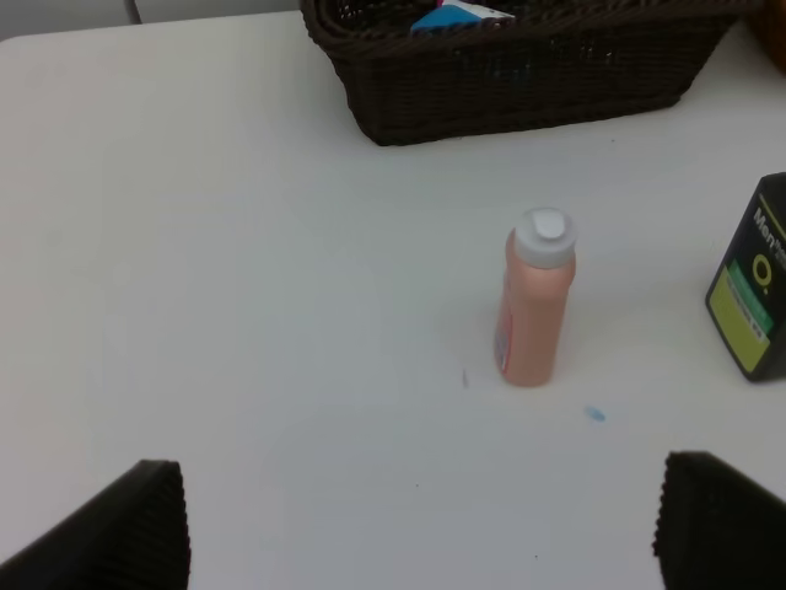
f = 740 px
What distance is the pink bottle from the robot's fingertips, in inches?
Roughly 9.2 inches.
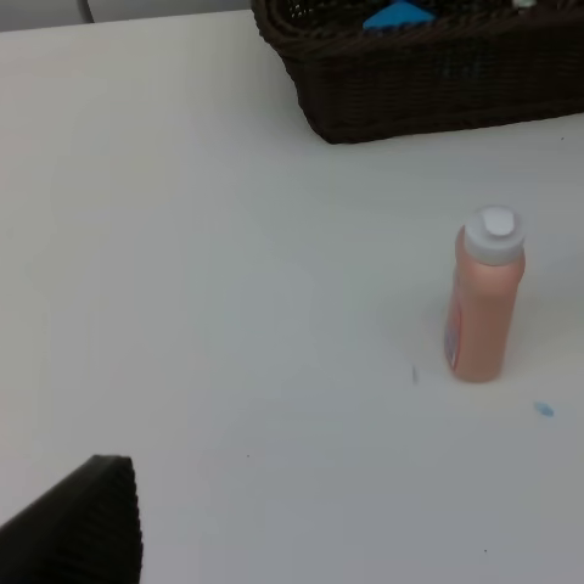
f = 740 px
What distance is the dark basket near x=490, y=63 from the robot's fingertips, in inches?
Roughly 17.5 inches.
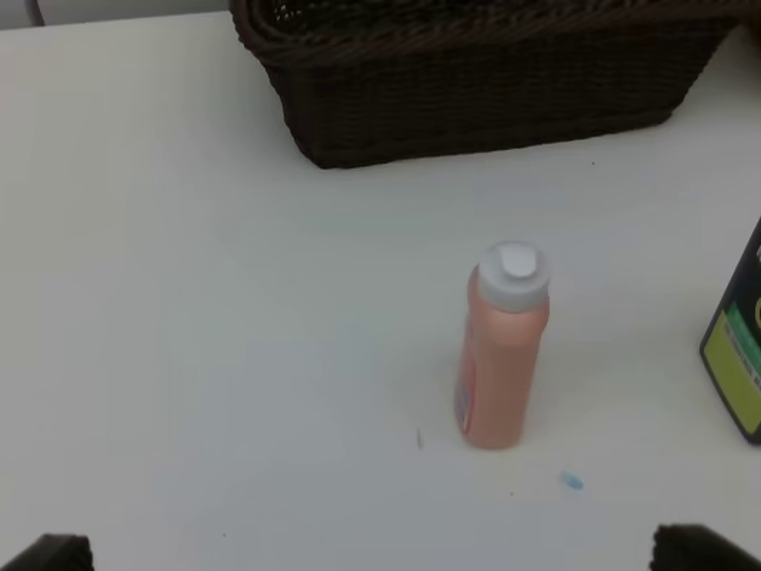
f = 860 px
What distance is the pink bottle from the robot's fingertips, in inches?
Roughly 9.2 inches.
